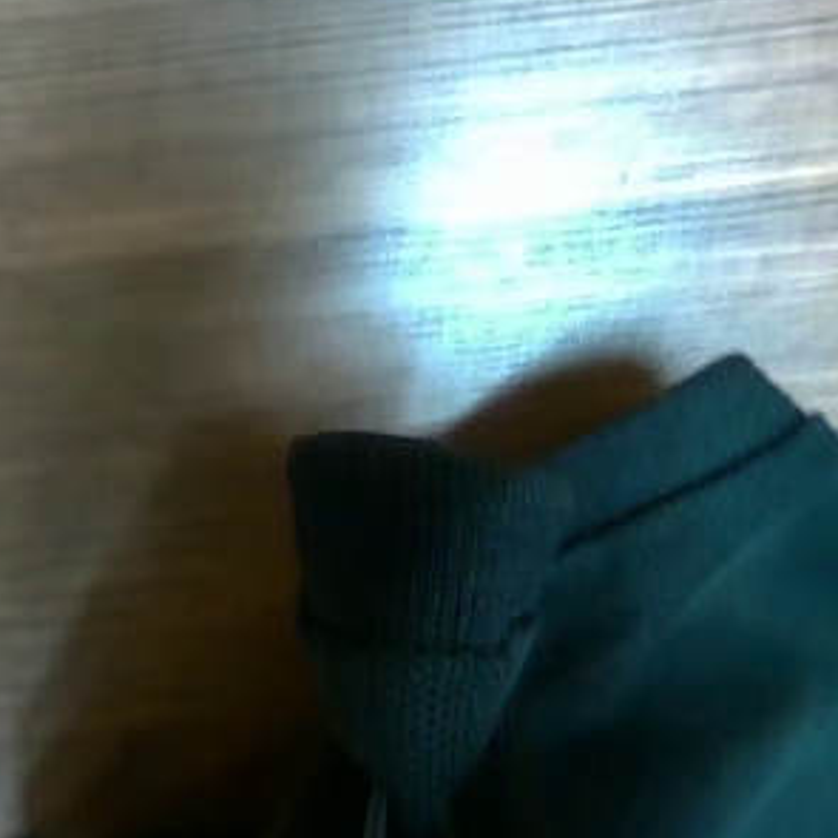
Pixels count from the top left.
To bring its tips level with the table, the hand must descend 8.0 cm.
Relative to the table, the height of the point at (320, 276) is 0.0 cm.
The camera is 16.9 cm above the table.
